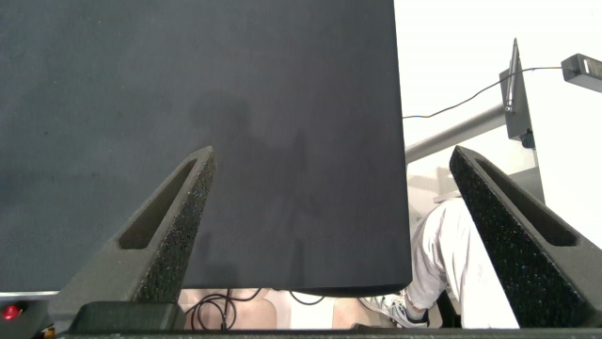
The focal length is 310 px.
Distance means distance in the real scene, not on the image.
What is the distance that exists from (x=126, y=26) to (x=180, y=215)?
13.72 inches

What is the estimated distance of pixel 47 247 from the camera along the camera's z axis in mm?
271

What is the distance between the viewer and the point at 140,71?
33.5 cm

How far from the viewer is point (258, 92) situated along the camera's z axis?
0.376m

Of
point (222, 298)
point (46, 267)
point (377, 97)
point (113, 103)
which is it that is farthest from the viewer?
point (222, 298)

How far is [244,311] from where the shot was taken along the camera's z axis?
100.2cm

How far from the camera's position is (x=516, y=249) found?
0.083 meters

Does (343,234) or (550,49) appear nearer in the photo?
(343,234)

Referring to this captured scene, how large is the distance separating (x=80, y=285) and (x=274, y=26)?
0.403m

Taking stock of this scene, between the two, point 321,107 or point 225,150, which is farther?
point 321,107

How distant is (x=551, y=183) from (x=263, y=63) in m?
0.554

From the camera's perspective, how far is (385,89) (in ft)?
1.460

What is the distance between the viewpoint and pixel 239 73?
37.3 centimetres

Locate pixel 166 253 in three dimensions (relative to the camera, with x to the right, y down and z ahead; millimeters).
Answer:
(-36, 22, 80)

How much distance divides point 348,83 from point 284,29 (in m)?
0.112

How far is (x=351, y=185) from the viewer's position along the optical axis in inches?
15.38

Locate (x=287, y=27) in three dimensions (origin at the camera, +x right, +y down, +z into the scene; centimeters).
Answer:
(-2.4, -19.2, 41.2)

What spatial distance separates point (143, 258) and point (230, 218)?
264 millimetres

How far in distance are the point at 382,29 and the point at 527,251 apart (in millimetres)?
461

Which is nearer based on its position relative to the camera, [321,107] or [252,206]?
[252,206]

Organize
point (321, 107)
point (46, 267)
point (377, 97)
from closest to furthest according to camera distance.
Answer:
point (46, 267) → point (321, 107) → point (377, 97)

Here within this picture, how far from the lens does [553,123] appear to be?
0.585 m

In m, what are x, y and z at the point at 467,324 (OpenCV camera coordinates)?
(0.386, 0.369, 0.723)
